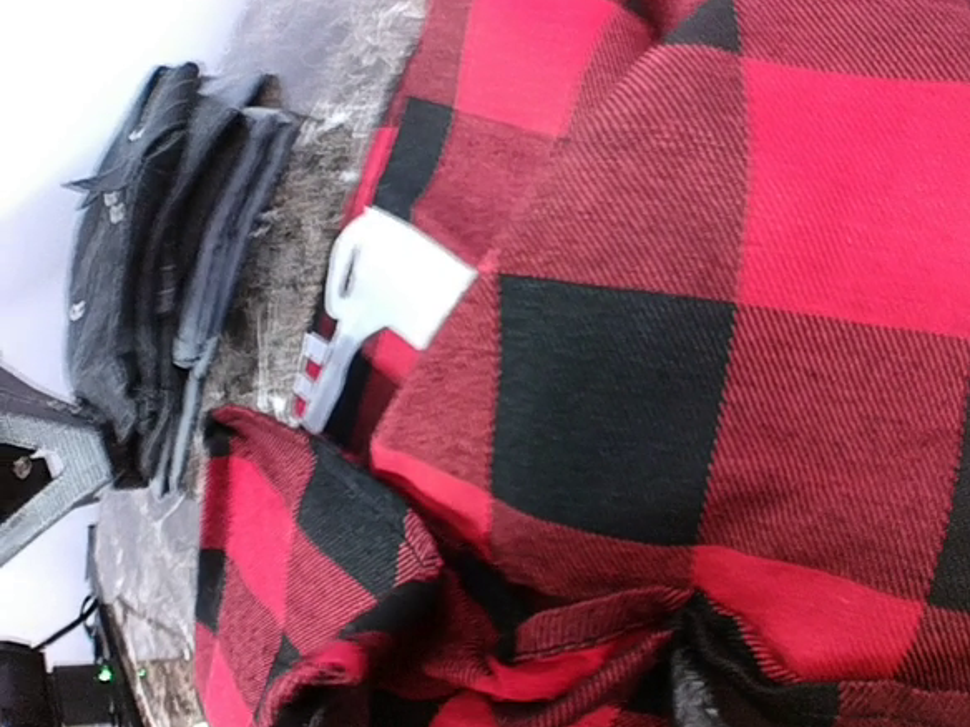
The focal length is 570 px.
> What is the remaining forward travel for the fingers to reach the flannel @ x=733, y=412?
1.0 centimeters.
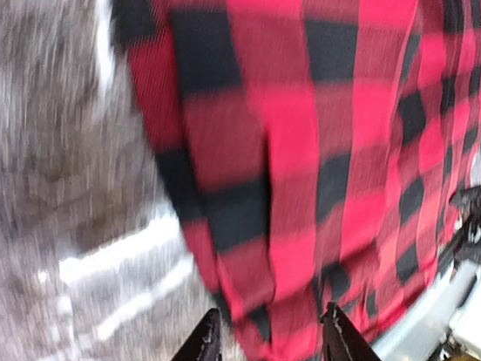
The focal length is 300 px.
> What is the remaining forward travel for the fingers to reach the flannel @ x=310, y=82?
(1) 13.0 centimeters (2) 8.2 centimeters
(2)
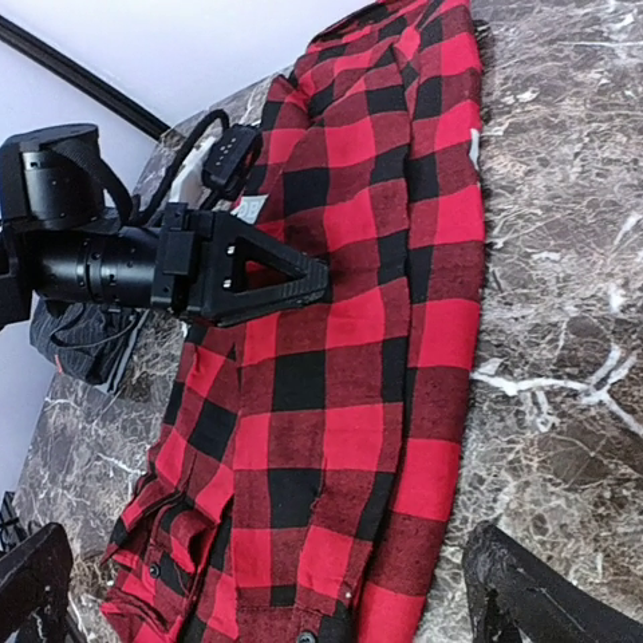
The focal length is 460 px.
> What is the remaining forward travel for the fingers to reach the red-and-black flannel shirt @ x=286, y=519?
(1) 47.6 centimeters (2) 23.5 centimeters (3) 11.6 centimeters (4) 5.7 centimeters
(3)
